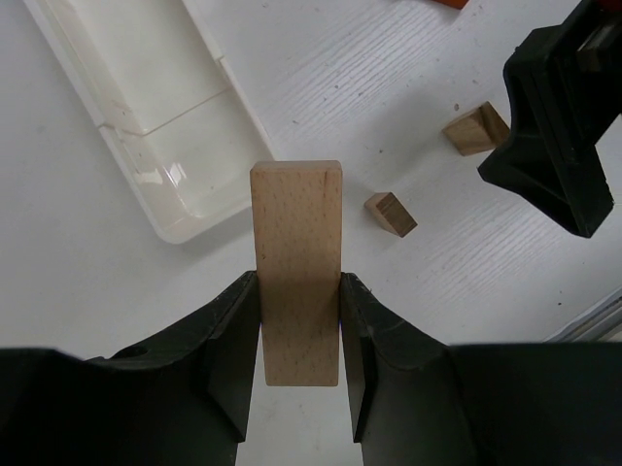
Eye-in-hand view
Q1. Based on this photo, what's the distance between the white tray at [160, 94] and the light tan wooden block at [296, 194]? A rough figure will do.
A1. 235 millimeters.

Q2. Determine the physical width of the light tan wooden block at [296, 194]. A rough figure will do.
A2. 29 millimeters.

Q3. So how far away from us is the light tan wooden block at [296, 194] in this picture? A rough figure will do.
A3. 126 millimeters.

